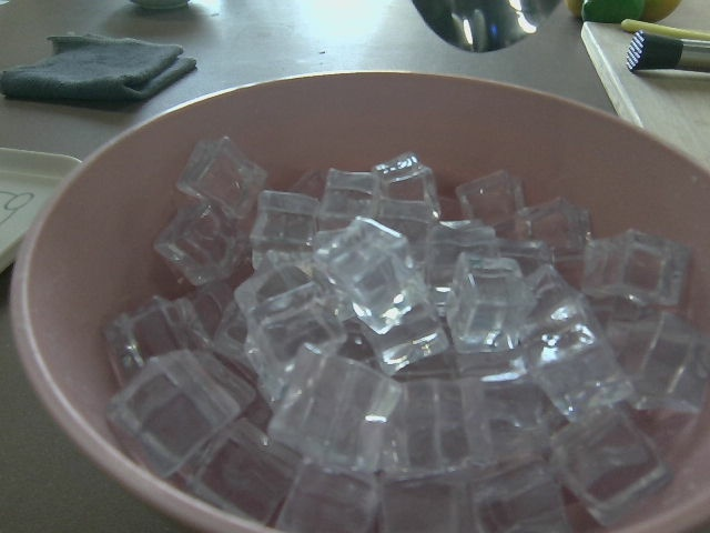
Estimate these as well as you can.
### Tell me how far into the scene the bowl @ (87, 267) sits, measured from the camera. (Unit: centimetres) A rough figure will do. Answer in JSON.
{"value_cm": 16}

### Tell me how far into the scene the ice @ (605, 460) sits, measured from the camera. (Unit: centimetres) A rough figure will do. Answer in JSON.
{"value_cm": 12}

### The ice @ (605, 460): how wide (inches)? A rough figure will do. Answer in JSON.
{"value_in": 1}

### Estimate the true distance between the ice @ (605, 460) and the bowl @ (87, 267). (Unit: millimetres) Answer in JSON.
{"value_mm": 152}

